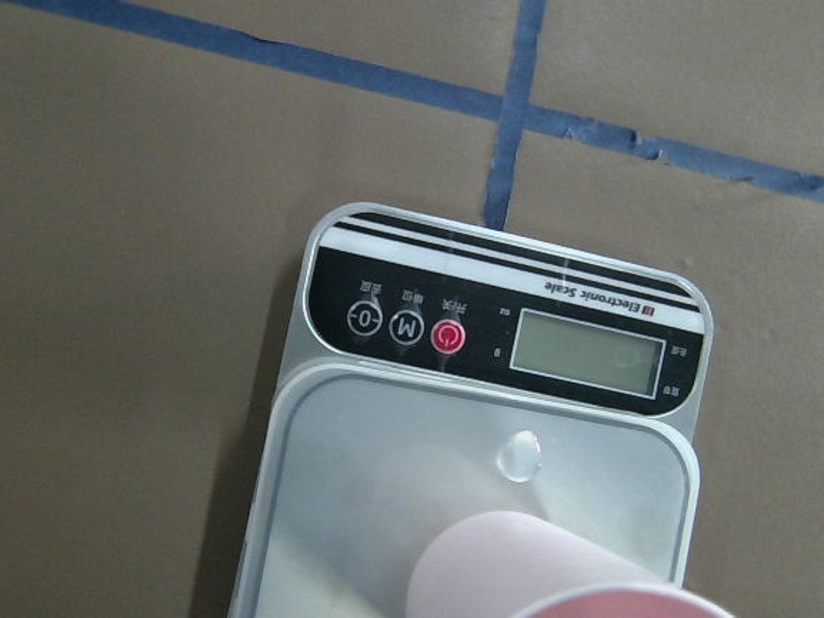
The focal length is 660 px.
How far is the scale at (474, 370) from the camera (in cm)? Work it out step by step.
True size ≈ 15.0 cm
Edge pixels: (267, 437), (690, 527)
Apparent size = √((690 - 267)² + (527 - 437)²) = 432 px
Depth = focal length · true size / apparent size = 660 · 15.0 / 432 = 22.9 cm
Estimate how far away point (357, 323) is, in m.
0.223
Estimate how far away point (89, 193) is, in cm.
23.1
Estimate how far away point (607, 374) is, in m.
0.233
